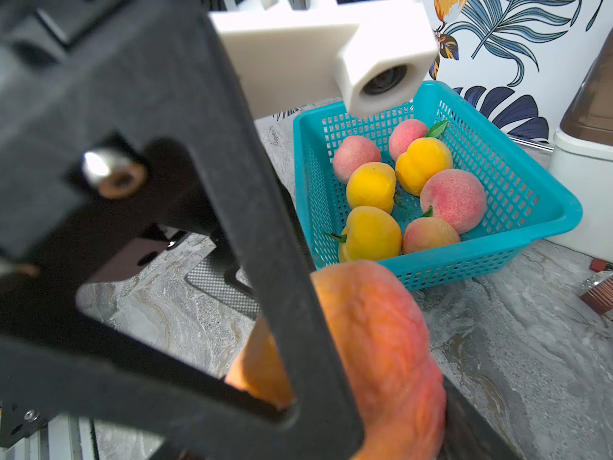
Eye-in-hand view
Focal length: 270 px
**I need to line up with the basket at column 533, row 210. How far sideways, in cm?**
Right 20.4 centimetres

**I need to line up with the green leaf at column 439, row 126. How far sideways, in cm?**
Right 16.0 centimetres

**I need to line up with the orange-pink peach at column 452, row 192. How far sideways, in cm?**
Right 14.0 centimetres

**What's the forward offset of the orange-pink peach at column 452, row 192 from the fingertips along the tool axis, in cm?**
About 25.4 centimetres

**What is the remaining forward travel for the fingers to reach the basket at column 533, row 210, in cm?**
About 20.1 centimetres

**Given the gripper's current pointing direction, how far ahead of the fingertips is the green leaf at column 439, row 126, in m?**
About 0.389 metres

